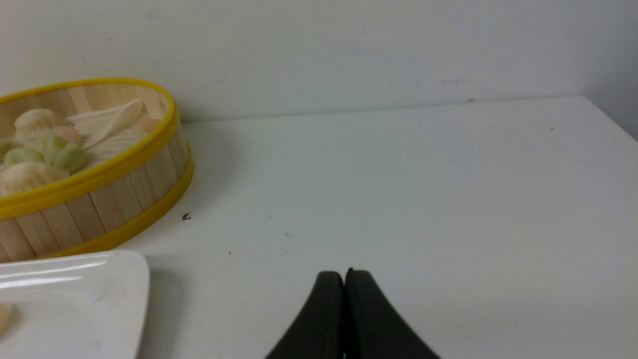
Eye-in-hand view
Query: Estimate depth: the basket near (100, 199). A rough figure will do. Reply in plain English.
Result: The depth of the basket near (100, 199) is 0.36 m.
Query: How far does the plate near (90, 299) lie from the point of view of this shot? A rough figure will do. Reply in plain English.
Result: The plate near (90, 299) is at a depth of 0.33 m.
Query: How far would I have to move to get from the plate near (90, 299) to the basket near (100, 199) in a straight line? A rough figure will do. Reply in plain English.
Result: The Euclidean distance from the plate near (90, 299) to the basket near (100, 199) measures 0.08 m.
